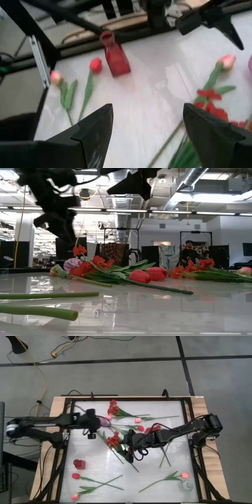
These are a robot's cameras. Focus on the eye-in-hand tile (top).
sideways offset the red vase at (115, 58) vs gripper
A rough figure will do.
left 6 cm

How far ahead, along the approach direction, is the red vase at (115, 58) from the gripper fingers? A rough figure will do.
~28 cm

